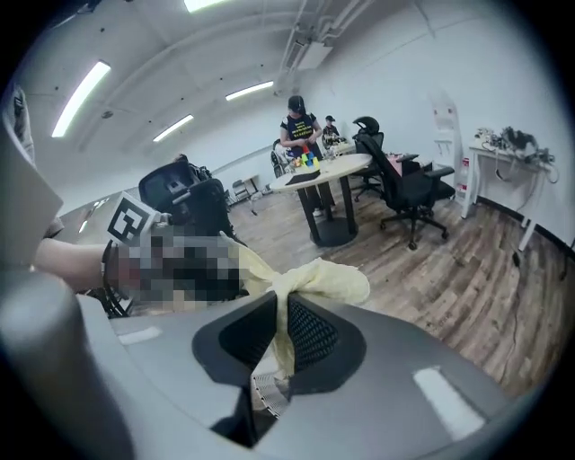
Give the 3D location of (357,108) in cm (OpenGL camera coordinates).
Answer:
(144.8, 239.1, -204.3)

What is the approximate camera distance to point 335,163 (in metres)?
1.129

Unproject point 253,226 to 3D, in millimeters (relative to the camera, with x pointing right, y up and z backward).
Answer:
(-605, -19, -2516)

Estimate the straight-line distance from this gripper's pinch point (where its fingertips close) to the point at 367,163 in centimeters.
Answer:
103.5

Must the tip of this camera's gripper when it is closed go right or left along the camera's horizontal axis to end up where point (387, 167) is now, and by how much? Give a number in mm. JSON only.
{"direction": "right", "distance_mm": 715}

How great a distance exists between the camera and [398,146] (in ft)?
5.561

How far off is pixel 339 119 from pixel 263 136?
7.800 feet

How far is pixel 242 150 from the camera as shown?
12.962ft

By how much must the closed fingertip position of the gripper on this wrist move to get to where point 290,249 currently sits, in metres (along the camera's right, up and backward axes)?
(0.062, -0.218, -1.439)

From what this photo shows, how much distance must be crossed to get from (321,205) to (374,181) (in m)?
1.039

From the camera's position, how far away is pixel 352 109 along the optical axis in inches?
85.02

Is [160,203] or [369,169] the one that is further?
[369,169]

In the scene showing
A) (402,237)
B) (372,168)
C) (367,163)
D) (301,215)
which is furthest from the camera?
(301,215)

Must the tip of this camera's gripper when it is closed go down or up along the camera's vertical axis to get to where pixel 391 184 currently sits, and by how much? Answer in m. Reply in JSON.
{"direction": "up", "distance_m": 0.372}

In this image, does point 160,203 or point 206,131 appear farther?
point 206,131

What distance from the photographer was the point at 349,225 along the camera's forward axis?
4.319 ft

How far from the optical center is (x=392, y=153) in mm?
1860

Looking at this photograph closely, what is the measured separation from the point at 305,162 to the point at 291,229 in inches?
36.24

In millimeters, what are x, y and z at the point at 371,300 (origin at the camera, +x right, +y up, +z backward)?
(568, -496, -744)

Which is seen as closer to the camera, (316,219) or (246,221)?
(316,219)

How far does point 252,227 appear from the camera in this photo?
2500 millimetres

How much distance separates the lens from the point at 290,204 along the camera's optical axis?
2.804 meters

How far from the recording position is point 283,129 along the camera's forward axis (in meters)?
1.444

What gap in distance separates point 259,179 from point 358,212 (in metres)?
3.706

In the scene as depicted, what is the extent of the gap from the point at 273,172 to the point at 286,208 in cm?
242.5

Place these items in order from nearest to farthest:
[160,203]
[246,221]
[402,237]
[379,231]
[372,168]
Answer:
[160,203] < [402,237] < [379,231] < [372,168] < [246,221]

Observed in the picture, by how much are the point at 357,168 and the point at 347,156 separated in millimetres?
618
